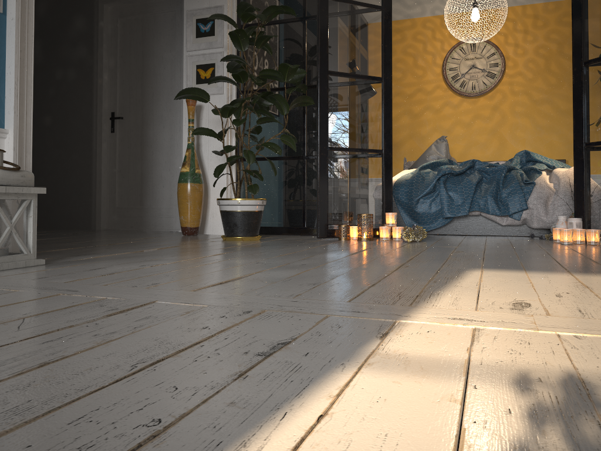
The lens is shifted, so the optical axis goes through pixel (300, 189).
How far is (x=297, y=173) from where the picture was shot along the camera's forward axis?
427 cm

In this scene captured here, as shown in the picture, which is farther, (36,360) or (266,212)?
(266,212)

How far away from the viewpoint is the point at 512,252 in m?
2.75

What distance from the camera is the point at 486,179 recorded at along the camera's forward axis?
4.36 metres

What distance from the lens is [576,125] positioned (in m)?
3.57

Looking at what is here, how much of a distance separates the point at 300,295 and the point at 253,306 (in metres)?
0.19

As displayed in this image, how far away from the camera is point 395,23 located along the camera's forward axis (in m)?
6.70

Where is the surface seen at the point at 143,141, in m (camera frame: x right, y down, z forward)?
(-1.53, -0.47, 5.07)

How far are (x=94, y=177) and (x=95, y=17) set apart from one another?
1582 millimetres

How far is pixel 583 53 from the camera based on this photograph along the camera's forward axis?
353 cm

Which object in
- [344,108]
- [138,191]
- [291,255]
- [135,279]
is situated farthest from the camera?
[138,191]

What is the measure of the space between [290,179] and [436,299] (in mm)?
2953

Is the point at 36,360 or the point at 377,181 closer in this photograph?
the point at 36,360

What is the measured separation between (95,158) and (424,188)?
3177mm

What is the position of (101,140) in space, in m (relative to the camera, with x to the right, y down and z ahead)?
(-1.97, -0.49, 5.14)

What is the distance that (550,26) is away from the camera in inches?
239

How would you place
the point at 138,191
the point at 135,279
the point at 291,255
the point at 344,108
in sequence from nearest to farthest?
the point at 135,279 → the point at 291,255 → the point at 344,108 → the point at 138,191

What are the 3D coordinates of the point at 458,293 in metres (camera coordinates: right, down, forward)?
(0.45, 0.30, 1.48)

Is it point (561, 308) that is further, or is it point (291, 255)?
point (291, 255)

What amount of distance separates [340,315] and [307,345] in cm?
27

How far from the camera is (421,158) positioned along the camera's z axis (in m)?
5.65

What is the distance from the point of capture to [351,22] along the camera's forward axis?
12.7 feet

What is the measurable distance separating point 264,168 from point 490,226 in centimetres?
191
